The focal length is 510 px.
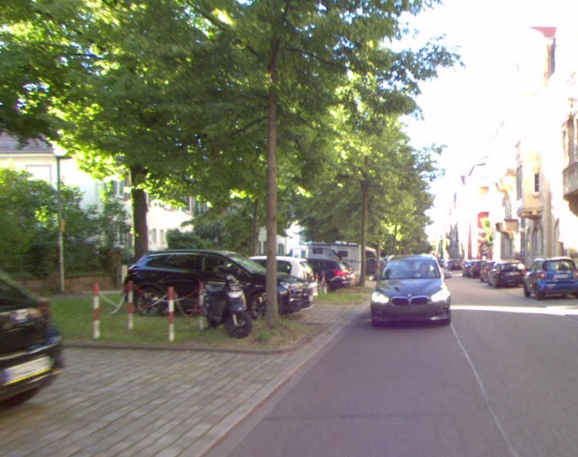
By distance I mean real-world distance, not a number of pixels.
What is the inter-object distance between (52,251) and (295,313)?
10419mm

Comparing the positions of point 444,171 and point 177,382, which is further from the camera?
point 444,171

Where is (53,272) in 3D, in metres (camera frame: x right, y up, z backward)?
(-7.30, -1.54, -19.15)

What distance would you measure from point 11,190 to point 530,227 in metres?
29.5

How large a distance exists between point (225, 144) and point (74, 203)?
14.5m

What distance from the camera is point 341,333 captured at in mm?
11166

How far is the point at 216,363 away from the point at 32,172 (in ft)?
80.1

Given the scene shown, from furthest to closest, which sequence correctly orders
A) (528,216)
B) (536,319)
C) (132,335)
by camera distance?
(528,216), (536,319), (132,335)

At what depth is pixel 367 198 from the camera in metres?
24.0

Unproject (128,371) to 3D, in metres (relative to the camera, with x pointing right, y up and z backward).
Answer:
(-2.10, -2.04, -7.82)

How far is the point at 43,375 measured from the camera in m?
5.09

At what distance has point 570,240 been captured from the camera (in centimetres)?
2370

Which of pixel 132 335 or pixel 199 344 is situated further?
pixel 132 335

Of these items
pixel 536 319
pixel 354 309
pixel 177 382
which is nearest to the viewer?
pixel 177 382

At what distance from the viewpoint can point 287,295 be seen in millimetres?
12074

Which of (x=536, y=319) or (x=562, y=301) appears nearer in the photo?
(x=536, y=319)

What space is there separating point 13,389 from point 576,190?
64.4ft

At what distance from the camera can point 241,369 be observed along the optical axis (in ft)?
25.7

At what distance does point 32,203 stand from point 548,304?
20090 mm

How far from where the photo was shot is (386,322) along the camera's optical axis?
10365mm

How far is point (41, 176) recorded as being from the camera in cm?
2941

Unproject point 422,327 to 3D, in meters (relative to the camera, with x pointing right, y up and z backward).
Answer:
(3.17, -2.32, -11.38)

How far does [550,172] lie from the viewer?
90.8 ft
